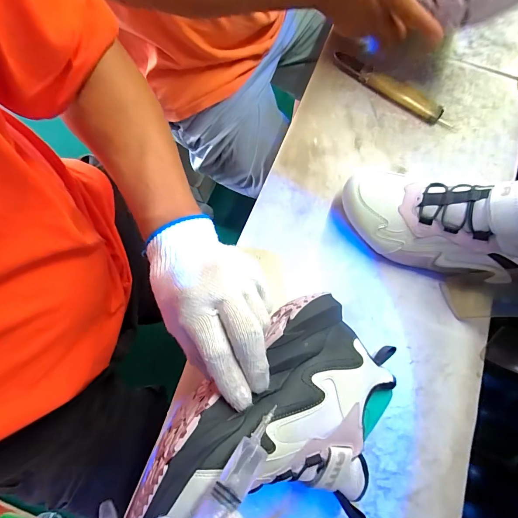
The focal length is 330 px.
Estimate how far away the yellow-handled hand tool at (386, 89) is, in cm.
45.2
